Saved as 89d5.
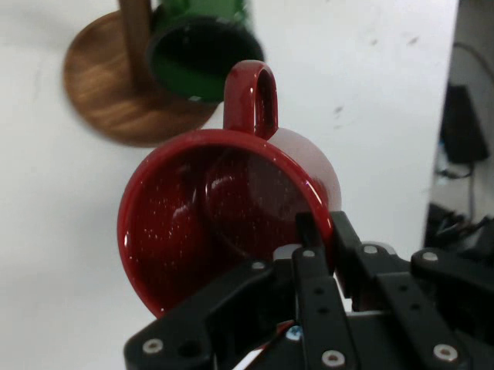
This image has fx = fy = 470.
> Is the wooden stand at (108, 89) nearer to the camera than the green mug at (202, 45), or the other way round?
The green mug
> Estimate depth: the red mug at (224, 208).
25.8 centimetres
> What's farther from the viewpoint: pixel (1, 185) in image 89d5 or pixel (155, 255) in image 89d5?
Pixel (1, 185) in image 89d5
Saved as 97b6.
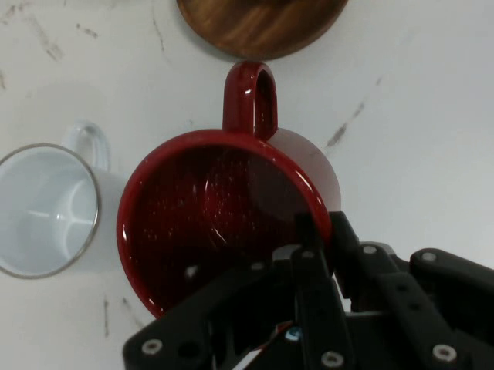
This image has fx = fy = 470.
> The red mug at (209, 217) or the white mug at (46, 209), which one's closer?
The red mug
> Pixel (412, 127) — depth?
33.1 centimetres
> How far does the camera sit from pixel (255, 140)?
17.8 centimetres
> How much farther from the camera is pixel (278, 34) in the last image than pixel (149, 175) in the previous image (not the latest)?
14.9 centimetres
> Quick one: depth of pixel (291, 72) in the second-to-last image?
47.8 centimetres
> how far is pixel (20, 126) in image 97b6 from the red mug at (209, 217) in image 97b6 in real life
23.0 centimetres
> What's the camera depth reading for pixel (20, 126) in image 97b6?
39.4 centimetres
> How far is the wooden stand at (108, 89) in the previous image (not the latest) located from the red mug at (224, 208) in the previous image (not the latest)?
22.0 centimetres
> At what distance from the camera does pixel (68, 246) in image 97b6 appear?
36.2 centimetres
